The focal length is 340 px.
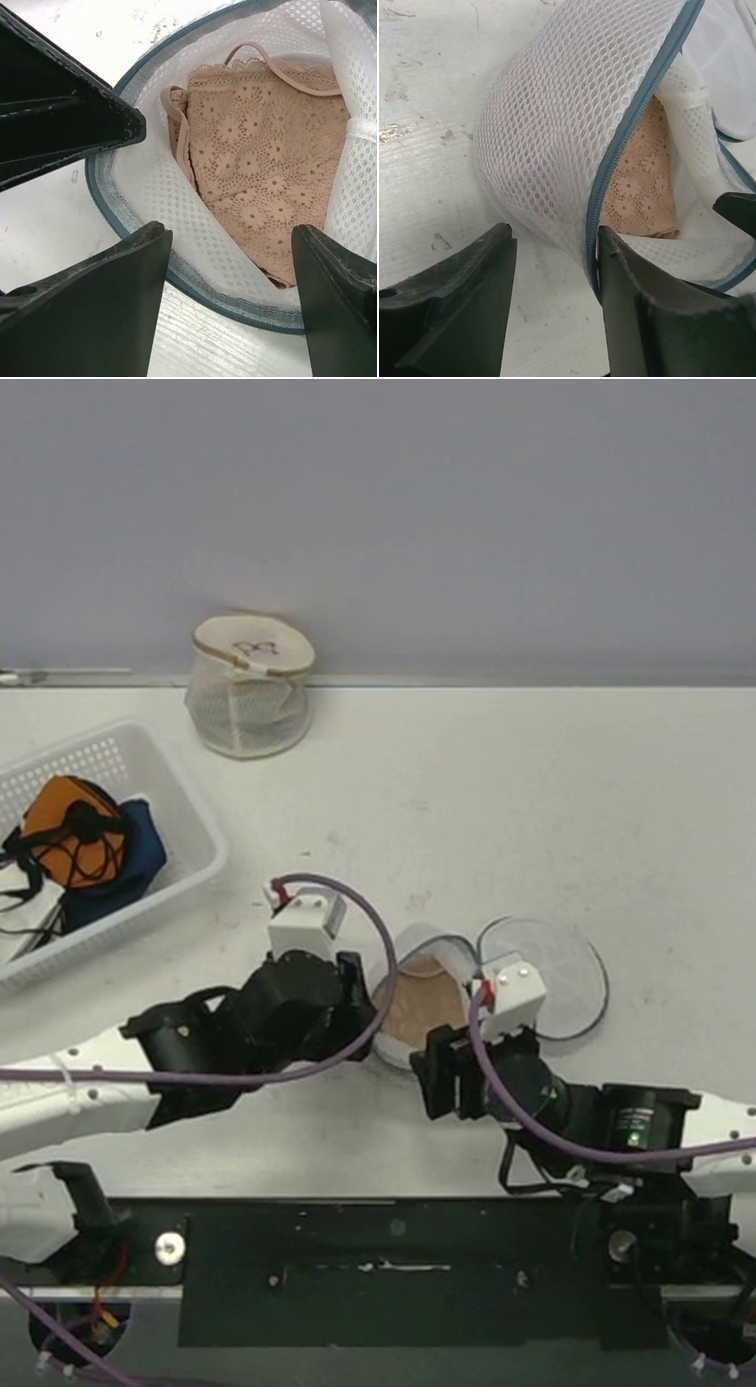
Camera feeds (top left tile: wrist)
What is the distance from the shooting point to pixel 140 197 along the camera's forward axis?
0.164 m

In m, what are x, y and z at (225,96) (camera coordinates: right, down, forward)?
(0.022, -0.053, 0.198)

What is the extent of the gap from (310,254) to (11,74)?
0.117 metres

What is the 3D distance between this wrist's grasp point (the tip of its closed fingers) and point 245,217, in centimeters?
5.0

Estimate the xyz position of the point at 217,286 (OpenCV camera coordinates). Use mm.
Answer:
(13, 42, 146)

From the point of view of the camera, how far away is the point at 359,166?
0.494 feet

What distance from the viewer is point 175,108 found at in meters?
0.183

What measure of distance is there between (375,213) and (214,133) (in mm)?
99

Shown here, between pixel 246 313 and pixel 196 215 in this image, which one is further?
pixel 196 215

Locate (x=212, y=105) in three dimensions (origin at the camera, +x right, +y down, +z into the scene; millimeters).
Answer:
(14, -48, 198)

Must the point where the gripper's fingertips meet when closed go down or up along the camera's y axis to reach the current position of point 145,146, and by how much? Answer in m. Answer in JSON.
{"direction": "up", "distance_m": 0.038}

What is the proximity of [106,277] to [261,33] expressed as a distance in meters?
0.148

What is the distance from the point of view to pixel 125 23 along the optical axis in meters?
0.336

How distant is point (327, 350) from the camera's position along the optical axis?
9.0 cm

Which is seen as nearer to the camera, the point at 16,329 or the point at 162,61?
the point at 16,329

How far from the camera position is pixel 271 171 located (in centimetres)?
20.1

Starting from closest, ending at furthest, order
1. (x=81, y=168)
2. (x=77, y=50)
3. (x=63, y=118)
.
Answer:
(x=63, y=118), (x=81, y=168), (x=77, y=50)

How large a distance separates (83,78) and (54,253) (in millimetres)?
194

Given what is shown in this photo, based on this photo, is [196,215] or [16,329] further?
[196,215]

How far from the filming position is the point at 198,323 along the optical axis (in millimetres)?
239

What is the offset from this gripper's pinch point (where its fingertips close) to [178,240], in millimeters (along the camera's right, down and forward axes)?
(-22, 6, 8)

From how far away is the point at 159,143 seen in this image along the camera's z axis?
0.174 meters

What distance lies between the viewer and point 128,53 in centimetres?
32.4

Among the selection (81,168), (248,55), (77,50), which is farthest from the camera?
(77,50)

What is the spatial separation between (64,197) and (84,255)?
2.16 inches

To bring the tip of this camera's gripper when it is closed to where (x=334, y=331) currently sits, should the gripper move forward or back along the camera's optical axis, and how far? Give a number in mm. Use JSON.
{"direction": "back", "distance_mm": 64}

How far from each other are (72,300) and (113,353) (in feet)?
0.084
